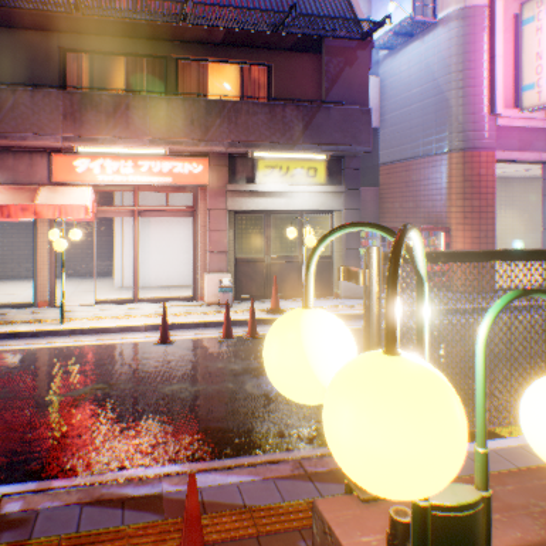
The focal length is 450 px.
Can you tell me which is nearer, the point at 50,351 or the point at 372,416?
the point at 372,416

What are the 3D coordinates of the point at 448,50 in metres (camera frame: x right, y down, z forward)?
(5.69, -7.29, 14.44)

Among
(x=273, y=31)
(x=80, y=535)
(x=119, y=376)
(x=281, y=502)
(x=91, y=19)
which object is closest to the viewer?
(x=80, y=535)

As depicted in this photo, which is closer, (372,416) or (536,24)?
(372,416)

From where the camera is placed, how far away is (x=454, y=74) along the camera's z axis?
47.2 ft

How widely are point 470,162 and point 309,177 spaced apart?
545 centimetres

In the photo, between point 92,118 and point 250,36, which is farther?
point 250,36

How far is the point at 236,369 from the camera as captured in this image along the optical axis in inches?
322

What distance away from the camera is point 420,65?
15.8 metres

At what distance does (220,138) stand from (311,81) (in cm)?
384

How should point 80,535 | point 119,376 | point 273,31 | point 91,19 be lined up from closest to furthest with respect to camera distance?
point 80,535, point 119,376, point 91,19, point 273,31

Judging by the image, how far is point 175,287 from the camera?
15.5 m

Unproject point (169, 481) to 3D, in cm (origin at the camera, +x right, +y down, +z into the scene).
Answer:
(-99, 191, 446)

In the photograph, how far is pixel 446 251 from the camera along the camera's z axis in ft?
9.29

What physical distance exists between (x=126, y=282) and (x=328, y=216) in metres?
7.02

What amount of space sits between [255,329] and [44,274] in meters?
5.90

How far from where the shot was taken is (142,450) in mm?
5408

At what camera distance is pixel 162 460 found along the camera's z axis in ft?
17.1

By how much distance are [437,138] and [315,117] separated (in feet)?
18.5

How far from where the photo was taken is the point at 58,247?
950 cm

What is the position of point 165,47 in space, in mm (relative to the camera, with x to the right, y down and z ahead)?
(-2978, -6232, 11613)

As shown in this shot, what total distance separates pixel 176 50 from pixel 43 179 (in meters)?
5.02

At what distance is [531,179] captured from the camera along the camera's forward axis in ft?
80.0
